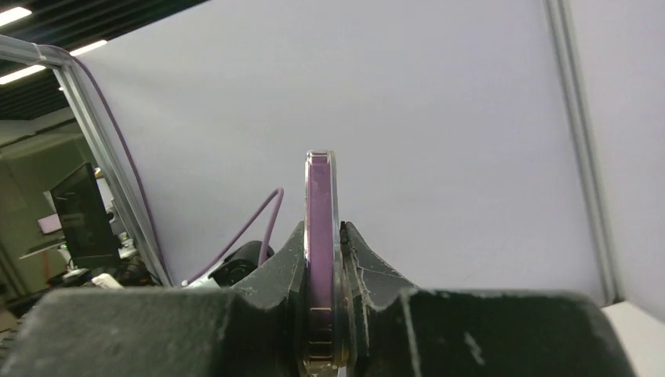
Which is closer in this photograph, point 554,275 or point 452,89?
point 452,89

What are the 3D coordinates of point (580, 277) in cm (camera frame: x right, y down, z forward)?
(60.9, 21.4, 81.8)

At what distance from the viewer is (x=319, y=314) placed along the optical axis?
0.307 feet

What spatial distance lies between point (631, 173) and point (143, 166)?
1.029 m

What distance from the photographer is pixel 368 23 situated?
0.707 m

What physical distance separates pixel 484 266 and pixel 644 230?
0.312m

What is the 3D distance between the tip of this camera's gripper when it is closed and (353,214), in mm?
649

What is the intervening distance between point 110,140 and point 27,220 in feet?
15.228

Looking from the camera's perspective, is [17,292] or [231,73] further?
[17,292]

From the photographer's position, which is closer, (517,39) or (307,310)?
(307,310)

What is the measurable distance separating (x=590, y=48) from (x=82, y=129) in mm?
1071

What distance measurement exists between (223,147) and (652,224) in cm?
88.9

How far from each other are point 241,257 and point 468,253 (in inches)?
22.78

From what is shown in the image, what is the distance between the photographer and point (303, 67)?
0.728 metres

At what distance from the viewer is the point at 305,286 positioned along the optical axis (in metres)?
0.092

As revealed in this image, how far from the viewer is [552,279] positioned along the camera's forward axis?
82.1cm

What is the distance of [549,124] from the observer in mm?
746

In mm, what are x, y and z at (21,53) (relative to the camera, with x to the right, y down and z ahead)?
(-562, -246, 612)

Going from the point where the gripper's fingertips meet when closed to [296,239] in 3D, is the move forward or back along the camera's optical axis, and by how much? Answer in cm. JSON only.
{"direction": "back", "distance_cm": 3.2}

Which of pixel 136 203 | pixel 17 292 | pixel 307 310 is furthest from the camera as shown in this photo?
pixel 17 292

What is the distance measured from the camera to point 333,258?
102 mm

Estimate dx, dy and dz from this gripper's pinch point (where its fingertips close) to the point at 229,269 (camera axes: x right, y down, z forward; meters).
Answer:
(-0.132, 0.088, 0.297)

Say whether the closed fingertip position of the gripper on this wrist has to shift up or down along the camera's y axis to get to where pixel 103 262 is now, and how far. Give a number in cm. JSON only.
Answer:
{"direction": "down", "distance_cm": 13.0}

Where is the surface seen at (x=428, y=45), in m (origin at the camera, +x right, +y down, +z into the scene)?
(0.207, -0.304, 0.715)

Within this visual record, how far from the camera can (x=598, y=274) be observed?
2.680 feet

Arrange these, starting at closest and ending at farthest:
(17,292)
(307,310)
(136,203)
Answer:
(307,310)
(136,203)
(17,292)

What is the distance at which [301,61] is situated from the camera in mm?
726
